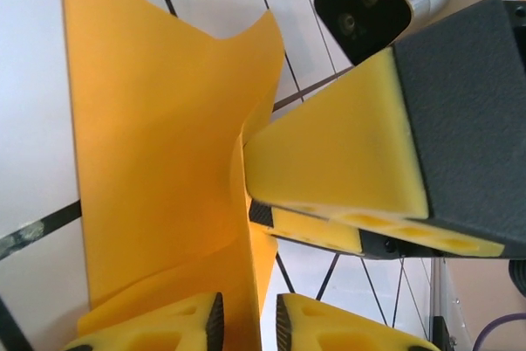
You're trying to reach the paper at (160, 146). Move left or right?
left
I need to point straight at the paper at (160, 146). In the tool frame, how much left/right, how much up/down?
left by 3.0 centimetres and up by 3.2 centimetres
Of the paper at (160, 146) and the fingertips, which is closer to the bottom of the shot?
the fingertips
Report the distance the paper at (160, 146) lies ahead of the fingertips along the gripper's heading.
4.0 centimetres
